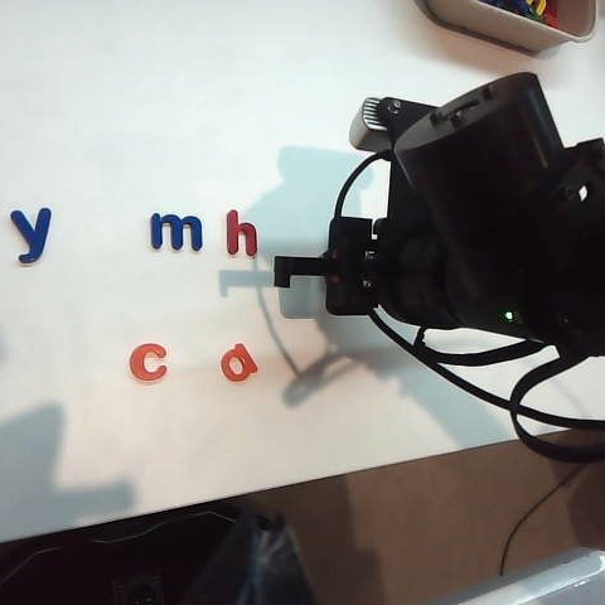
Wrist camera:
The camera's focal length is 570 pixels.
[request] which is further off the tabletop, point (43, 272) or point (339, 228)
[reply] Point (339, 228) is higher.
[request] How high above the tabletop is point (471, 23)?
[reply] It's 0.6 in up.
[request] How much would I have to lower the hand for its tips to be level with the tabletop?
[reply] I'd estimate 11.3 in.
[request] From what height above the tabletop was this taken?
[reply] It's 15.0 in up.
